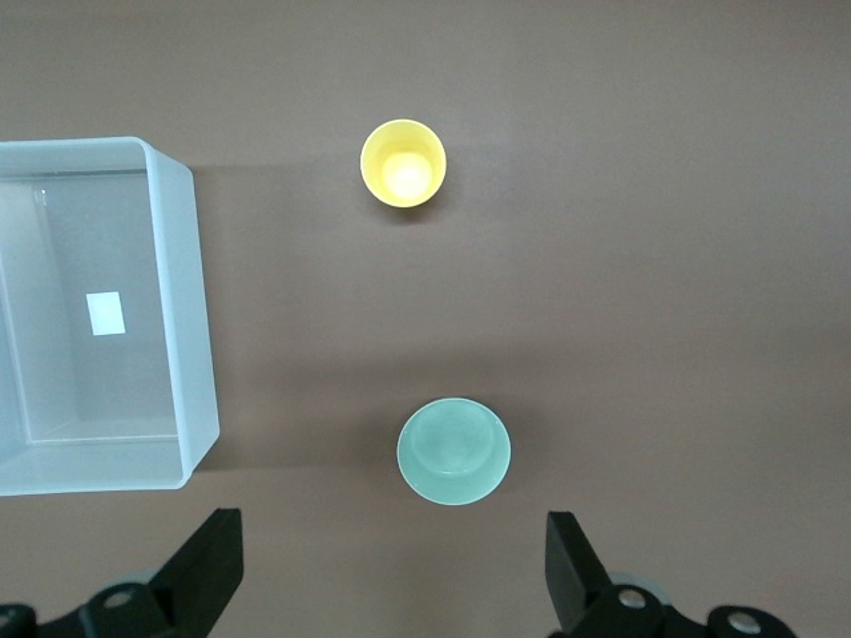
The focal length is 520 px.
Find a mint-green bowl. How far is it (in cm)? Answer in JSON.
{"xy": [454, 452], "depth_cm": 59.4}
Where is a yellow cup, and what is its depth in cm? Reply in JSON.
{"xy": [403, 156], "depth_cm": 53.7}
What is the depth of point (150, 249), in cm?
55.2
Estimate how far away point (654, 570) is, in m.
0.620
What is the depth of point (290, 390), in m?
0.580
